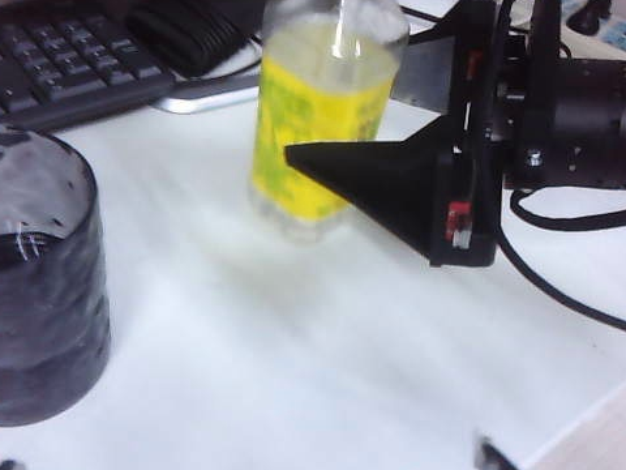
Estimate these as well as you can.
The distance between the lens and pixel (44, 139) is 8.8 inches.
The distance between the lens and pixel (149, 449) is 9.7 inches.
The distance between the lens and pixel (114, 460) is 9.5 inches.
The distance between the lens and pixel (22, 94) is 13.9 inches.
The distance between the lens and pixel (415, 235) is 9.2 inches.
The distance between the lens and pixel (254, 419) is 10.4 inches.
